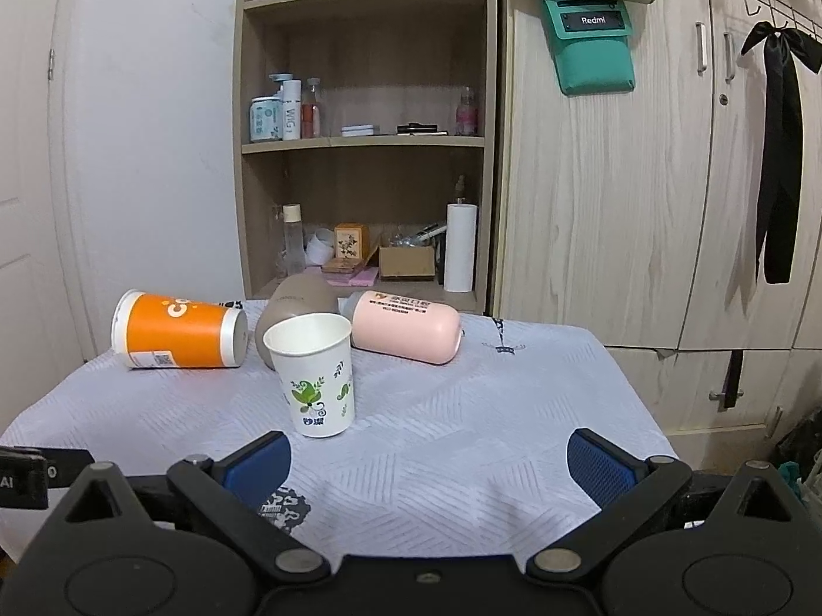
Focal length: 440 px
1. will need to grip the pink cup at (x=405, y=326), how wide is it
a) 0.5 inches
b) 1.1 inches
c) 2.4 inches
c
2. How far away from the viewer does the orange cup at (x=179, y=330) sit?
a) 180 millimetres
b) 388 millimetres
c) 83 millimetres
b
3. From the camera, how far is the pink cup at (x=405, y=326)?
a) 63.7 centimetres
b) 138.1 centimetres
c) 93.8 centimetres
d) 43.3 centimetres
d
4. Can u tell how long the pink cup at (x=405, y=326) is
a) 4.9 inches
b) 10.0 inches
a
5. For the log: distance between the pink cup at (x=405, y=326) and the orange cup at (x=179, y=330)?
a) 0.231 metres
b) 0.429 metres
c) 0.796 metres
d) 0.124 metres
a
